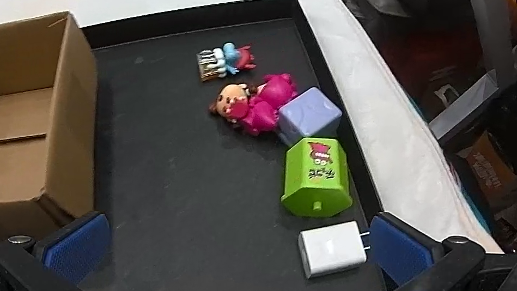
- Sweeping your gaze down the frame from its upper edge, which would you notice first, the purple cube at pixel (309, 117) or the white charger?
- the purple cube
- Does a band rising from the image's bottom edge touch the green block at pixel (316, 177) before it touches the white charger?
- no
